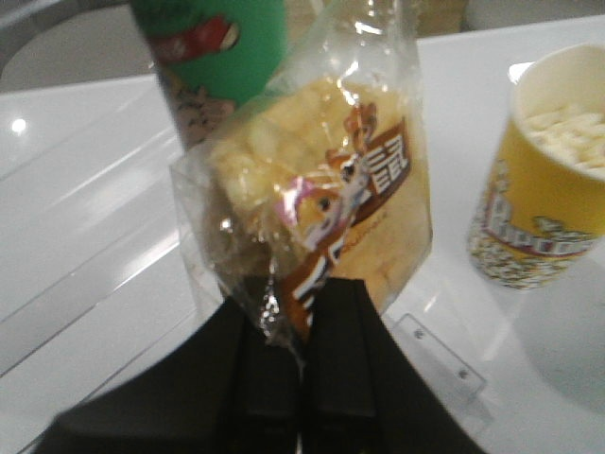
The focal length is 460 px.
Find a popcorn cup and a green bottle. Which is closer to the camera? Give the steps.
Popcorn cup: at (539, 219), depth ≈ 32.4 cm
Green bottle: at (217, 49), depth ≈ 18.7 cm
Comparison: 18.7 < 32.4
Answer: green bottle
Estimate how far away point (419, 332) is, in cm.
40.0
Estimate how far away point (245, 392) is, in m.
0.076
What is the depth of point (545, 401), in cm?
36.5
